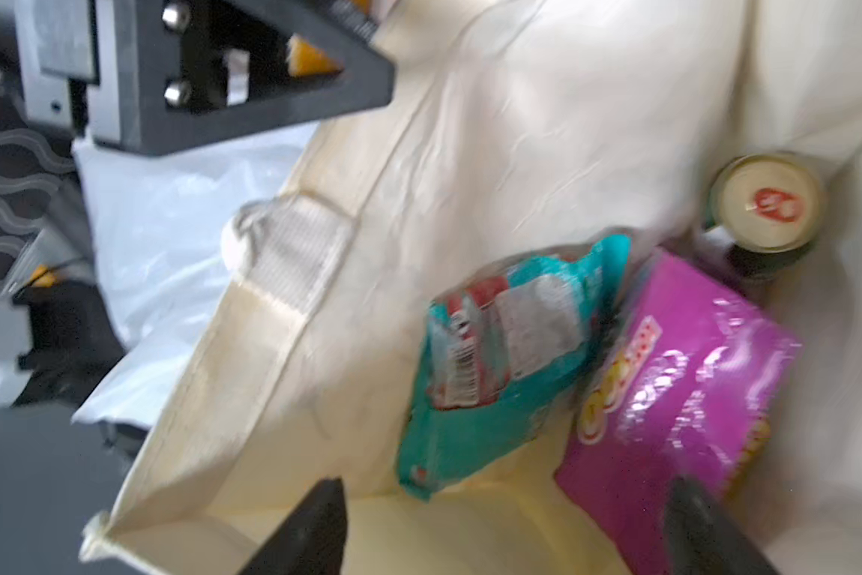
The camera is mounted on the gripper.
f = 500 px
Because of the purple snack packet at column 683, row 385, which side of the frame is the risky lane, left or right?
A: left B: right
B
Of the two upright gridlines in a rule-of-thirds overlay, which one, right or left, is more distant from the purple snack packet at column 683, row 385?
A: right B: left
B
